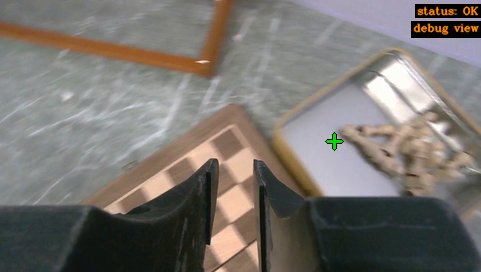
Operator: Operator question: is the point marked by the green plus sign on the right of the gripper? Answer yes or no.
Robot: yes
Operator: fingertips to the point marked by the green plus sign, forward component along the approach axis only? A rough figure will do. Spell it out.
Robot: four inches
